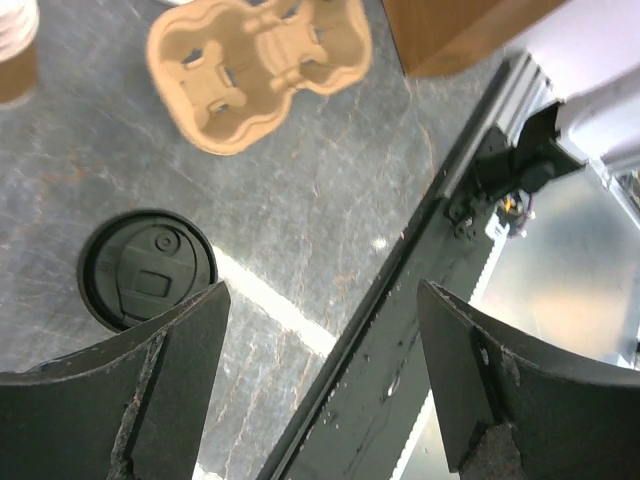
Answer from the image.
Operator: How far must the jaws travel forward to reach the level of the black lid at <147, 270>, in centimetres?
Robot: It's 6.6 cm.
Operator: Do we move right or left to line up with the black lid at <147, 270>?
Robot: left
